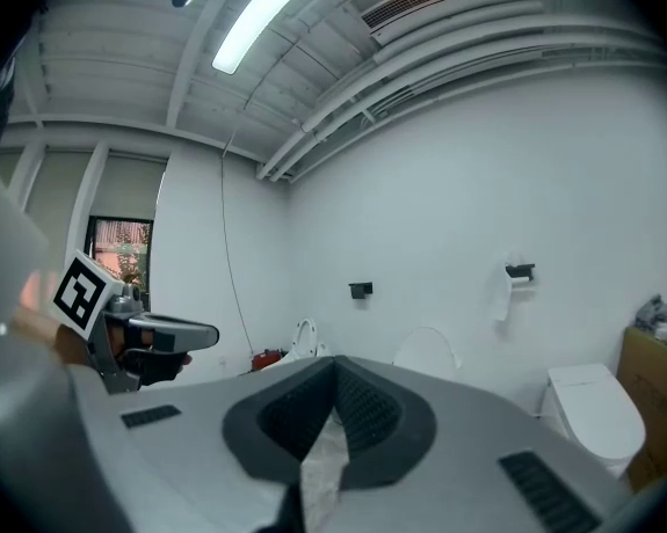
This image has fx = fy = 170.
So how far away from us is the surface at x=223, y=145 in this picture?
1.58 meters.
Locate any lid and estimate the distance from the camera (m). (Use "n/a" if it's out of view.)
x=425, y=348, 0.87 meters
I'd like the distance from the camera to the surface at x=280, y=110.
1.50 meters.
